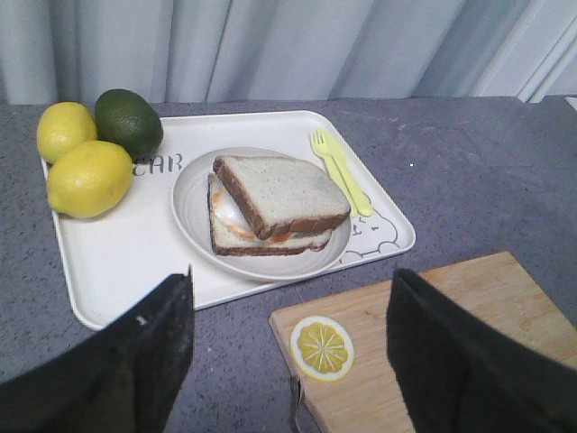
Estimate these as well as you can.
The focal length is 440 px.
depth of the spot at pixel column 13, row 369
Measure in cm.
32.6cm

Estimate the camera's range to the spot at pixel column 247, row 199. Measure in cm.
41.5cm

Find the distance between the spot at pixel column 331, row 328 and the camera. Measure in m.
0.399m

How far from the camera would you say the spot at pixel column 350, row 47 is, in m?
0.685m

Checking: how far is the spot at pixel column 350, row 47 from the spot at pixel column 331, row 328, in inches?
17.9in

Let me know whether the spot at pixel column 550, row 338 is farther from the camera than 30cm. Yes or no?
yes

